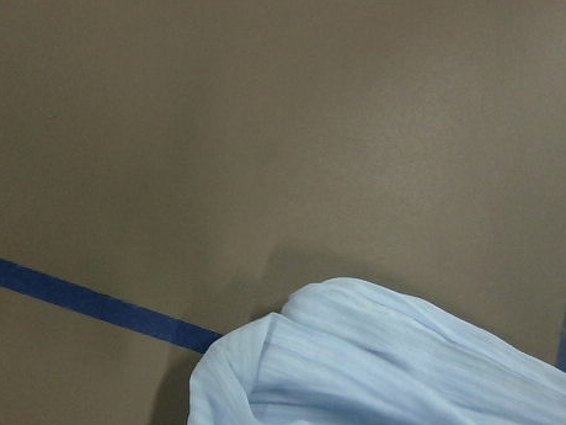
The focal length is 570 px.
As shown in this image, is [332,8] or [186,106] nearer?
[186,106]

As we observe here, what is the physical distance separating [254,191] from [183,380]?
0.276ft

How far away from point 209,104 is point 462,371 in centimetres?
16.4

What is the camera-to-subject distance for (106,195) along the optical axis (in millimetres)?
229

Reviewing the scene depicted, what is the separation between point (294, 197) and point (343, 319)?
57 mm

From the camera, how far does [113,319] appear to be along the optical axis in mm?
221

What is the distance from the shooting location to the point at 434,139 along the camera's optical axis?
0.281m

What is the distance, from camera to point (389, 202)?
0.267m

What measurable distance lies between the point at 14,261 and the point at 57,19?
100 millimetres

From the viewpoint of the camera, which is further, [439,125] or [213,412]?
[439,125]

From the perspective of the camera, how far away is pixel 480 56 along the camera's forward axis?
11.70 inches

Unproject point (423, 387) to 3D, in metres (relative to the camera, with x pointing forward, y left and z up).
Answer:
(0.246, -0.061, -0.076)

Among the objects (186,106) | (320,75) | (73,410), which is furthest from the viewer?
(320,75)

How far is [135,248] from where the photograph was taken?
22.9cm

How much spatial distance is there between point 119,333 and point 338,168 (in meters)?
0.119

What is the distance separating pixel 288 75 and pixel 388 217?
7.9cm

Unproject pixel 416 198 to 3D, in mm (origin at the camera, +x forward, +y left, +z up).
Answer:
(271, -63, 6)

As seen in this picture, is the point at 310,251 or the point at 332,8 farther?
the point at 332,8

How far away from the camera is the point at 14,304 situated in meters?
0.212

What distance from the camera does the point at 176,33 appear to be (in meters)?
0.251

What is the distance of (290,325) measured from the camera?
237 millimetres

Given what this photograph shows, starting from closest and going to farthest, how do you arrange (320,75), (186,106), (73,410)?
(73,410)
(186,106)
(320,75)

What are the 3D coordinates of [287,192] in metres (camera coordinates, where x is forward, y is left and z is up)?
(0.253, -0.002, 0.009)
